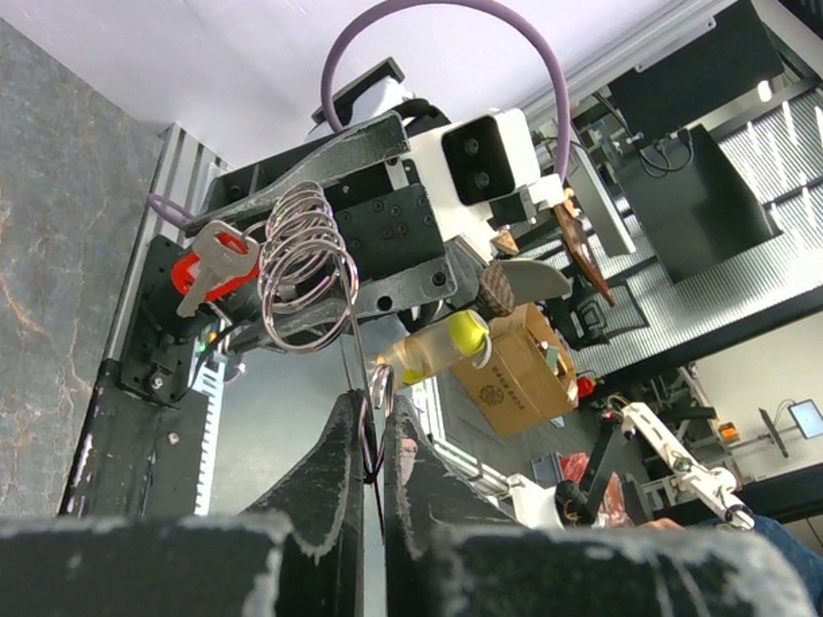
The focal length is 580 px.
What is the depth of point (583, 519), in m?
0.983
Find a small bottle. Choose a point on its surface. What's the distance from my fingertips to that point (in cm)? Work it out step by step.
Where the fingertips would meet: at (374, 398), depth ~ 14.9 cm
Small bottle: at (450, 340), depth ~ 85.5 cm
Forward = object depth - fingertip depth = 85.5 - 14.9 = 70.6 cm
Right of the fingertips ~ 10.2 cm
Down from the fingertips ~ 0.4 cm
Straight-line distance = sqrt(forward**2 + right**2 + down**2) = sqrt(70.6**2 + 10.2**2 + 0.4**2) = 71.3 cm
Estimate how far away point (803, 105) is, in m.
3.944
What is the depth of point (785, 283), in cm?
370.3
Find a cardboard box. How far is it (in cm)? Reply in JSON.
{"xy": [517, 391], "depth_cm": 308.1}
